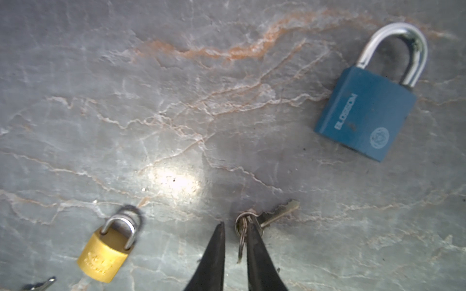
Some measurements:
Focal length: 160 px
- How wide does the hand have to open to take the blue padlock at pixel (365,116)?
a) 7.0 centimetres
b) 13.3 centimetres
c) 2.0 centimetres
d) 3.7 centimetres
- d
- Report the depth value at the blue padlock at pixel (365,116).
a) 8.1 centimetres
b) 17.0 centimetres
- a
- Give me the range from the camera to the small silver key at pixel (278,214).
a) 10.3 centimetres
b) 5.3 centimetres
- a
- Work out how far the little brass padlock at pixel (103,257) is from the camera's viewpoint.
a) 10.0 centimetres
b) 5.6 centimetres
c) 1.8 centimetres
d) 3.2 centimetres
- a
